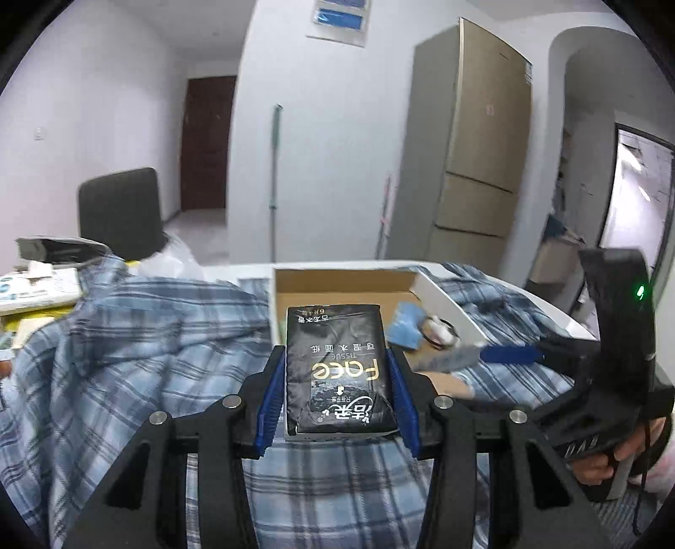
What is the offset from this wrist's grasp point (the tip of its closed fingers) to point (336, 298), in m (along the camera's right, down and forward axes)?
(-0.002, -0.016, 0.247)

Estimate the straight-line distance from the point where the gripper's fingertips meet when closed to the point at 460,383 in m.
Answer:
0.149

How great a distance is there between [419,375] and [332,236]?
4.673 ft

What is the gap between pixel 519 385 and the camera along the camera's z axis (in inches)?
9.70

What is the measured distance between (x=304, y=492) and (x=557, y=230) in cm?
201.8

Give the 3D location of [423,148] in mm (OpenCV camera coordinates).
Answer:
(423, -672, 1100)

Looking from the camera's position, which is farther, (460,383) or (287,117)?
(287,117)

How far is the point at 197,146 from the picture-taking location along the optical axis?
301.1cm

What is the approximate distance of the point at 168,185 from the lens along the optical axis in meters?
2.796

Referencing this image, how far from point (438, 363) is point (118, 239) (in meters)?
1.017

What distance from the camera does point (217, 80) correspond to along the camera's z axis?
2.580 metres

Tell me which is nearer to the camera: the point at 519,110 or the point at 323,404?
the point at 323,404

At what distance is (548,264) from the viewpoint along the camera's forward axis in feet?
4.828

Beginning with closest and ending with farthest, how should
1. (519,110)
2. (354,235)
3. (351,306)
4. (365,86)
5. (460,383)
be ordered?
1. (351,306)
2. (460,383)
3. (519,110)
4. (365,86)
5. (354,235)

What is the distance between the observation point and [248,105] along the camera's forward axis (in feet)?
3.364

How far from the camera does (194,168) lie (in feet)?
10.367

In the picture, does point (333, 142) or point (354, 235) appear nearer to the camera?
point (333, 142)

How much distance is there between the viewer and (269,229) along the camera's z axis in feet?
4.504

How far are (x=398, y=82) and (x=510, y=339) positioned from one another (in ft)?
4.790

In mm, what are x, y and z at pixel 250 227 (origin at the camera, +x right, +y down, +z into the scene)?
(-477, -314, 1344)

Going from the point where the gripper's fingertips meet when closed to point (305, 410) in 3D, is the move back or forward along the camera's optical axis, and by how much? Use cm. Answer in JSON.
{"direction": "back", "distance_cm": 3.2}

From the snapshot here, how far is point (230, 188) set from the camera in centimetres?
121.4

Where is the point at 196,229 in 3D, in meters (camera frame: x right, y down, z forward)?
(-1.733, -0.691, 2.813)

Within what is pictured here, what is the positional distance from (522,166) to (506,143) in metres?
0.178

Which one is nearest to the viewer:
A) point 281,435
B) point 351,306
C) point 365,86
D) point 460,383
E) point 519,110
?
point 351,306

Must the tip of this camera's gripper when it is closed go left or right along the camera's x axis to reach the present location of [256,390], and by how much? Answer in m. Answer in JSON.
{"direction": "left", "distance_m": 0.030}

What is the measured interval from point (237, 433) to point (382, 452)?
15.9cm
